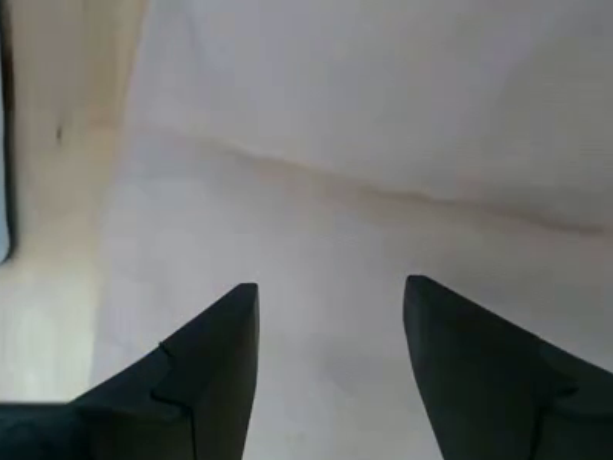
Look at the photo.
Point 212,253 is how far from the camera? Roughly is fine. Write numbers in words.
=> sixteen centimetres
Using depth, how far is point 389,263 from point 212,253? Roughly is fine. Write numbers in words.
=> six centimetres
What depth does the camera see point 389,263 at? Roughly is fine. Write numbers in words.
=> thirteen centimetres
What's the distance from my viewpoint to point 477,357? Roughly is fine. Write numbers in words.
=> seven centimetres
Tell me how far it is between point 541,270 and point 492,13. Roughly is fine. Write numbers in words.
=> six centimetres
